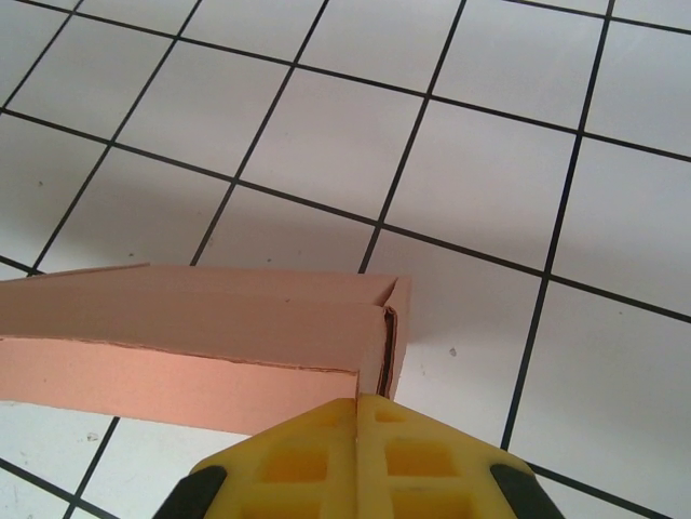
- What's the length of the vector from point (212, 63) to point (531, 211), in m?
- 0.249 metres
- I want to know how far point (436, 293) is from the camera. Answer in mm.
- 243 millimetres
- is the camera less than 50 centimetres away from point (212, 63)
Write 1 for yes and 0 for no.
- 1
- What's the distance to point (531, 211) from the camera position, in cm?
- 25.4 centimetres
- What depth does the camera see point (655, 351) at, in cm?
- 22.2 centimetres
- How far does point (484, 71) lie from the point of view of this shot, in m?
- 0.290 metres
